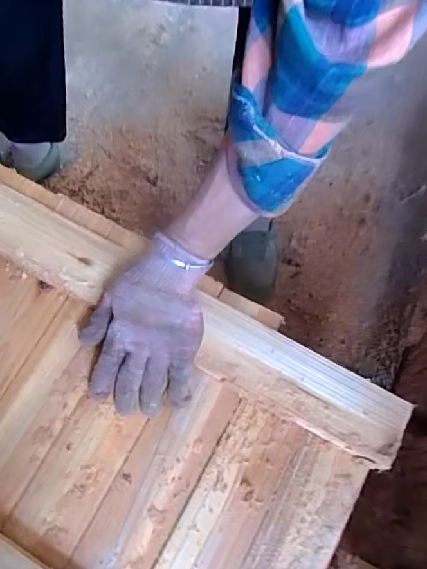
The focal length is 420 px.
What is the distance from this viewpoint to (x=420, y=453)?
1.782ft

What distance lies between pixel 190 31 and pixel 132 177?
1.363ft

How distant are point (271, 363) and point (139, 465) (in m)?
0.171

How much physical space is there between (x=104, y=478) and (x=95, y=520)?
41 mm

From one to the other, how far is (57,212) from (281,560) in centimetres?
44.1

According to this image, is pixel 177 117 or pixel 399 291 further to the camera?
pixel 177 117

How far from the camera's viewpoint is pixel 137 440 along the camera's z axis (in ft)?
1.318

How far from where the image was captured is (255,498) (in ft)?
1.305

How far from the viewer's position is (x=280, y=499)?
0.404 metres

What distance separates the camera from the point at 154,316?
0.401m

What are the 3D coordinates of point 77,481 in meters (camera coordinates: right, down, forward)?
(-0.134, 0.196, 0.371)

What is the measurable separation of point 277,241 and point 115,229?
0.486m

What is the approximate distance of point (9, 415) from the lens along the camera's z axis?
38.5 centimetres

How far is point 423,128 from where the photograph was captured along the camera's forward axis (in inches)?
42.46

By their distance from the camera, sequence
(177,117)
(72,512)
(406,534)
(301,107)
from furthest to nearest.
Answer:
(177,117), (406,534), (72,512), (301,107)

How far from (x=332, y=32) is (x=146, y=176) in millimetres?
722

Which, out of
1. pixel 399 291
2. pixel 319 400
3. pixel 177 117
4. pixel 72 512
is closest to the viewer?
pixel 72 512

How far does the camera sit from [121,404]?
1.297 ft

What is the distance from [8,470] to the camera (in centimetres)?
36.3

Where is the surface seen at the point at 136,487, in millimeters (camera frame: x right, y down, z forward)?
(-76, 203, 379)

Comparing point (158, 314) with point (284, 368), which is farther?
point (284, 368)

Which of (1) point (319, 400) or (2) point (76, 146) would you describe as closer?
(1) point (319, 400)

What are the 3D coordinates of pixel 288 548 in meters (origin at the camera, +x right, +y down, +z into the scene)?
(0.073, 0.258, 0.385)
